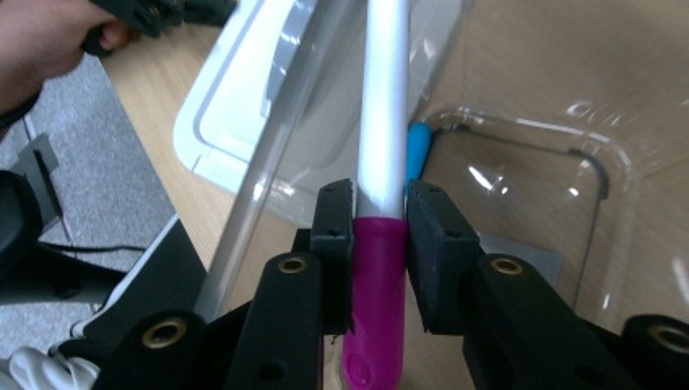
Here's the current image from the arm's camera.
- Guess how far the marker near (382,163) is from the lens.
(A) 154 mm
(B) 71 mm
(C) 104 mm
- C
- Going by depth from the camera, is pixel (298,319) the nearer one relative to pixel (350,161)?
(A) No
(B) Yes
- B
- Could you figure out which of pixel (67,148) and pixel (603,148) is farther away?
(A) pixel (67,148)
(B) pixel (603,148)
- A
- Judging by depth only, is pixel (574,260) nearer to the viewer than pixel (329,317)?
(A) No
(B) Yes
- A
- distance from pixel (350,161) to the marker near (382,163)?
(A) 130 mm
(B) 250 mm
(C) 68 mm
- A
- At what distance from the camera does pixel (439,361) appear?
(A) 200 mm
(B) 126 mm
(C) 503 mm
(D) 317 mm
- A
